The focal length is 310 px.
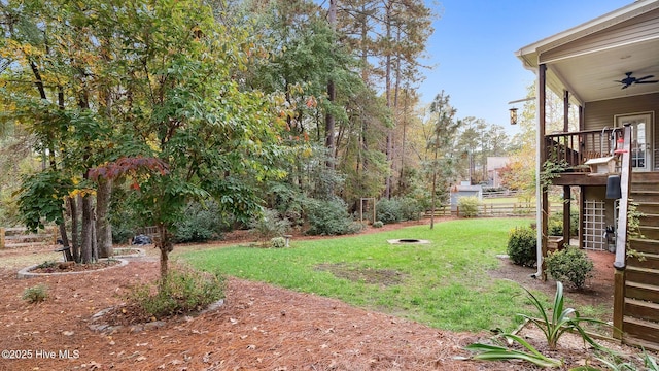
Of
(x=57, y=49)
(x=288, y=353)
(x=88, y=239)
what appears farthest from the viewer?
(x=88, y=239)

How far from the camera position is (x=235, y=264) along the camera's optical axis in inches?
297

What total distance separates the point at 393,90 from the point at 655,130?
15602mm

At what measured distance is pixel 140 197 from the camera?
3641 millimetres

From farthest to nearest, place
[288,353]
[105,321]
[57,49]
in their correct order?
[57,49] > [105,321] > [288,353]

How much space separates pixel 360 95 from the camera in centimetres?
1727

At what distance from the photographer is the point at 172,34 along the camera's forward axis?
3.73 meters

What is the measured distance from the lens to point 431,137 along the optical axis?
14609 mm

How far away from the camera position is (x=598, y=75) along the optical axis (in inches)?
285

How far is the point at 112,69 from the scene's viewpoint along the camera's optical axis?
3881 mm

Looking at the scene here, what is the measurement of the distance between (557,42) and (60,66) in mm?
8493

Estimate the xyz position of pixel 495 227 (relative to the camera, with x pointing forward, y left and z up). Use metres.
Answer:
(13.89, -7.42, -1.86)

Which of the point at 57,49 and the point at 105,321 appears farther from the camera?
the point at 57,49

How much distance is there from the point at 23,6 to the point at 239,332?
671 centimetres

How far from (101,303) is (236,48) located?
415 cm

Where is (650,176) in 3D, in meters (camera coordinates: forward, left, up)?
(4.42, -4.56, 0.12)

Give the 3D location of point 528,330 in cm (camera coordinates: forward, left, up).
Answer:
(356, -228, -165)

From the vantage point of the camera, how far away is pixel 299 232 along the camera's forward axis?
14391 mm

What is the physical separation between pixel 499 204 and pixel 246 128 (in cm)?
2157

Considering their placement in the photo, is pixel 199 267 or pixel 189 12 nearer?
pixel 189 12

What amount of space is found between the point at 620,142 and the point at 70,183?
7639 millimetres

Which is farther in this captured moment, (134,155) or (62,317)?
(62,317)

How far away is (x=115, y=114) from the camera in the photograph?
4207 mm
